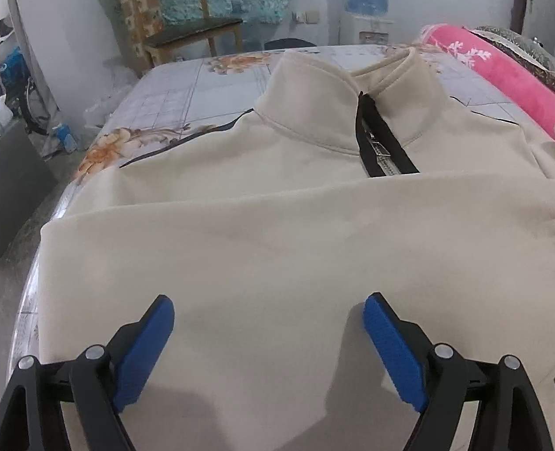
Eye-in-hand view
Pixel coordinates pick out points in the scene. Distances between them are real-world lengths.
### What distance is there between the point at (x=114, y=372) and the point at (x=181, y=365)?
about 4.6 cm

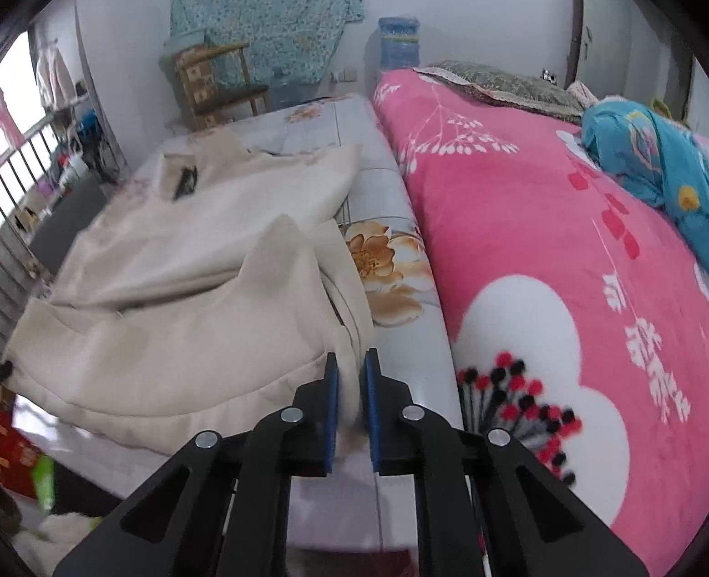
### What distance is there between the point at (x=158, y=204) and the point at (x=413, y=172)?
about 36.1 cm

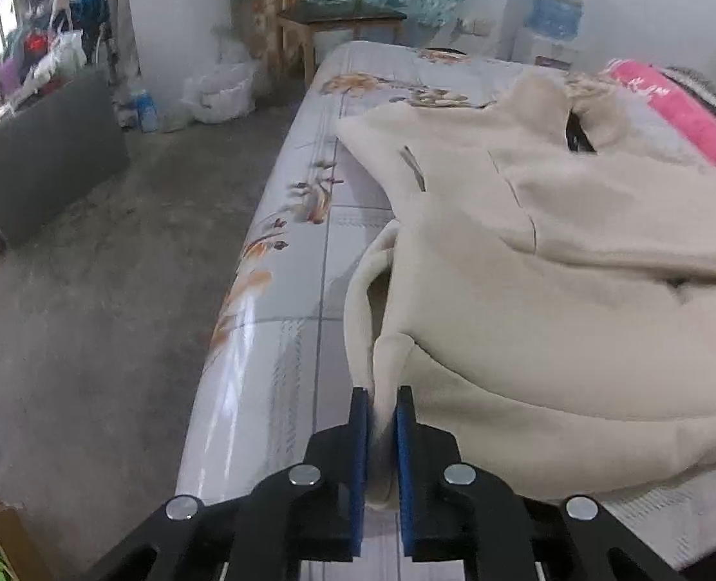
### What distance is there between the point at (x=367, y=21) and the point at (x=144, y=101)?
about 94.9 cm

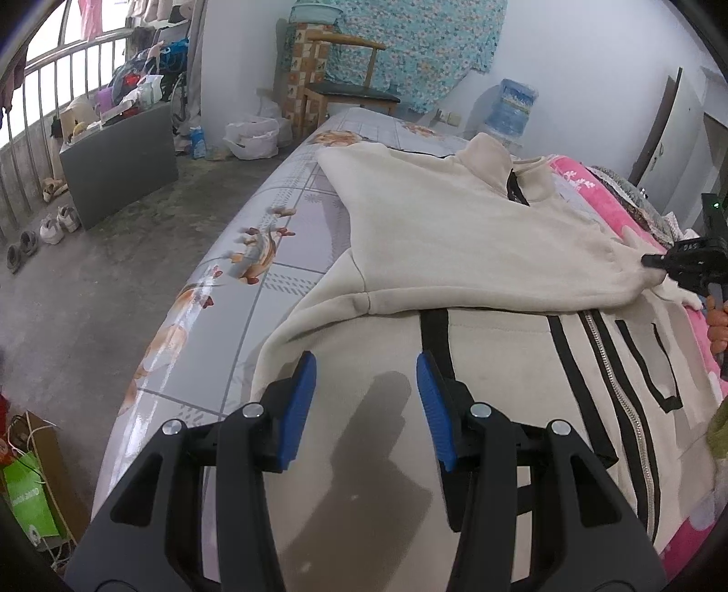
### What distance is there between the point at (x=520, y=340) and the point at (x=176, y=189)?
about 139.6 cm

